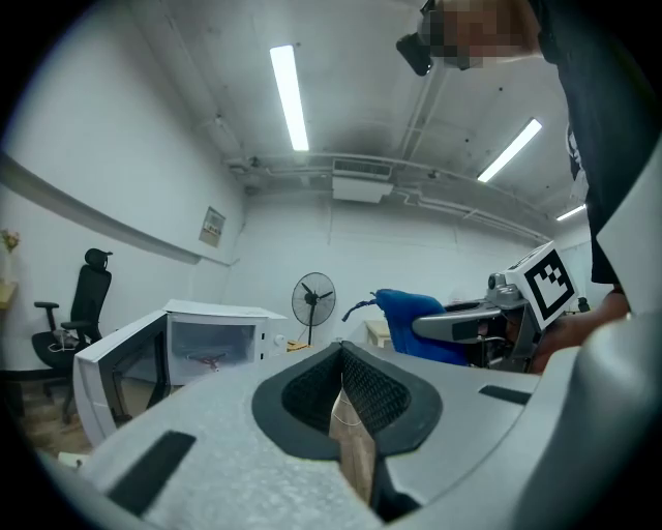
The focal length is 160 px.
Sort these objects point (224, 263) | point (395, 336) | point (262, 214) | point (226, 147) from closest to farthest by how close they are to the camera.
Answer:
point (395, 336) → point (226, 147) → point (224, 263) → point (262, 214)

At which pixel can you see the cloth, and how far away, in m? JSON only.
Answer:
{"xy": [414, 316], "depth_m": 0.181}

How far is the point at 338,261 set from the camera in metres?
2.672

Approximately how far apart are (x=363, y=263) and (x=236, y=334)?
2295 mm

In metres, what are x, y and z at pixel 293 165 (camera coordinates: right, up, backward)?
(-0.725, 1.707, -2.368)

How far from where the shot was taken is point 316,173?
2426 mm

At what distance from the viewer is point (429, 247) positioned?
9.072 ft

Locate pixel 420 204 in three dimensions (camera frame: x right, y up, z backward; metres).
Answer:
(1.490, 1.068, -2.471)

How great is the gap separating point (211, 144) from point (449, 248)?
4.569 metres

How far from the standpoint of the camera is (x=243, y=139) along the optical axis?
1808mm

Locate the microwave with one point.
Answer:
[197,347]

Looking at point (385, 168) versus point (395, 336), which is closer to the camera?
point (395, 336)

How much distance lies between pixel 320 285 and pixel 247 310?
1728mm

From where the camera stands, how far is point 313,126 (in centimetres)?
182.5

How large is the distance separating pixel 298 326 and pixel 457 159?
4025 mm

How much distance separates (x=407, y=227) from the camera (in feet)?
9.337

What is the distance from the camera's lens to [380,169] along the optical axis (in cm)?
206.5

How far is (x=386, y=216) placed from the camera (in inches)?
113.37

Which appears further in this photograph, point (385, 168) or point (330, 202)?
point (330, 202)
